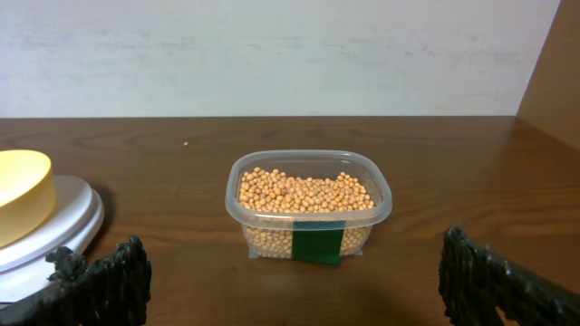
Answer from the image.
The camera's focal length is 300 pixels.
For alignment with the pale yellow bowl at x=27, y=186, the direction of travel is left.
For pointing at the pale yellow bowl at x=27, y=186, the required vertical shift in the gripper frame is down.
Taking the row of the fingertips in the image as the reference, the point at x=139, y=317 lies below it.
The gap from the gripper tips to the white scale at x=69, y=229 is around 11.4 inches.
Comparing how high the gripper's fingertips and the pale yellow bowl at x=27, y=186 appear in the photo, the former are lower.
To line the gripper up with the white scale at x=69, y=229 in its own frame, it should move 8.5 inches to the left and 4.3 inches down.
